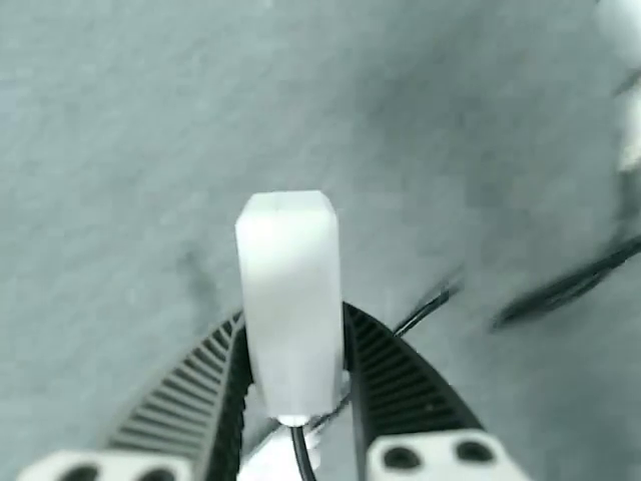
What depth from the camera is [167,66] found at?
0.277 meters

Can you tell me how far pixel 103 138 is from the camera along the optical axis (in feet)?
0.933

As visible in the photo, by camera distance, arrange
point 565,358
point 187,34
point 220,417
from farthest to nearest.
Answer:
point 187,34 > point 565,358 > point 220,417

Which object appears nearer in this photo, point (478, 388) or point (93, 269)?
point (478, 388)

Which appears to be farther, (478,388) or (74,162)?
(74,162)

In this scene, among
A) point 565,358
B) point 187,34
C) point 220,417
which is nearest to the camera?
point 220,417

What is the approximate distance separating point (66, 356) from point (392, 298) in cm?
21.2

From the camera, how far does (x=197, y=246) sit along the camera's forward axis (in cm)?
27.7

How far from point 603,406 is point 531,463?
0.050 m

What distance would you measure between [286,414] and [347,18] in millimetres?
227

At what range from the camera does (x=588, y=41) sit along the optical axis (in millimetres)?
243

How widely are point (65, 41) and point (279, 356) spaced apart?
0.920ft

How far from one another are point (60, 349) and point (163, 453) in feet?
0.857

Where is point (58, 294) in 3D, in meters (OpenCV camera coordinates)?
(-0.168, 0.034, 0.292)

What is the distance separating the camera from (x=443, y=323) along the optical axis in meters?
0.256

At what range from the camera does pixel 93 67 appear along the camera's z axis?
0.284 m

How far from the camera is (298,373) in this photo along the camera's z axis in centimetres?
11.0

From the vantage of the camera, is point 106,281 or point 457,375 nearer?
point 457,375

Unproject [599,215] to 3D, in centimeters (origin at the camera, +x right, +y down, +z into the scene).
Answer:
(15.1, -1.4, 24.3)

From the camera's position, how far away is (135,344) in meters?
0.285

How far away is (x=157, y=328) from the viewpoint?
28.3 centimetres

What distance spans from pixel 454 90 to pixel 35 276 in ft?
0.932

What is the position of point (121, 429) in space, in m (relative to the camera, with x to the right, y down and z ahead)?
(-0.035, 0.034, 0.082)
